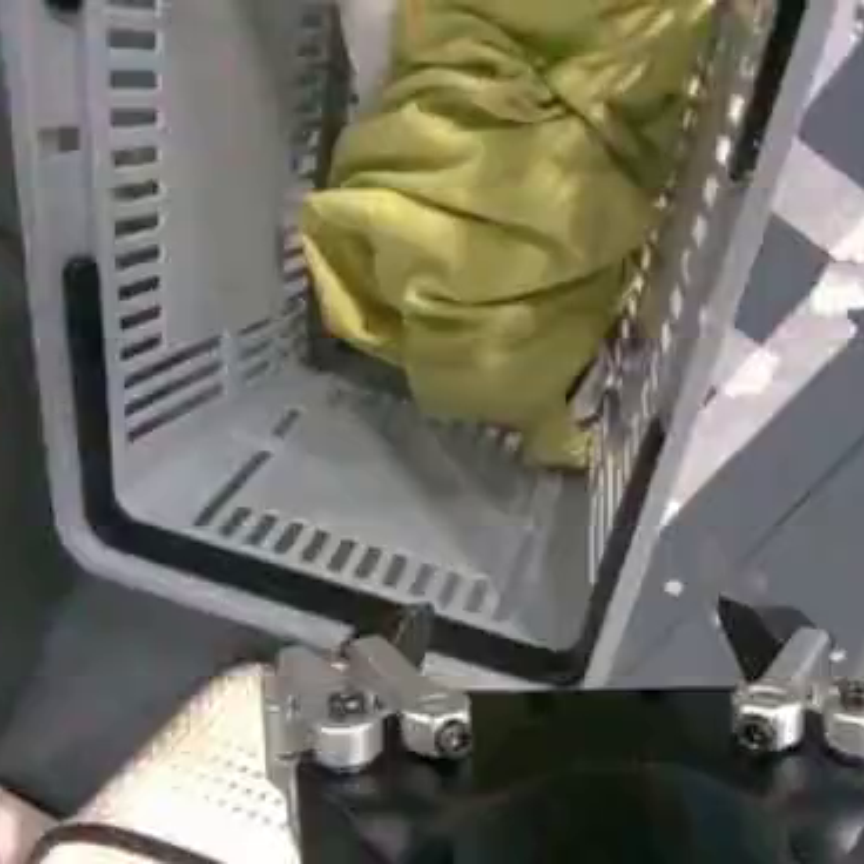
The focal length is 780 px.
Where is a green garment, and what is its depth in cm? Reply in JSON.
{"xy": [491, 203], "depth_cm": 40.6}
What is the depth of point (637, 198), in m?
0.415
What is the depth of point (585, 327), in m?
0.448
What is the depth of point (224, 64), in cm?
39.6
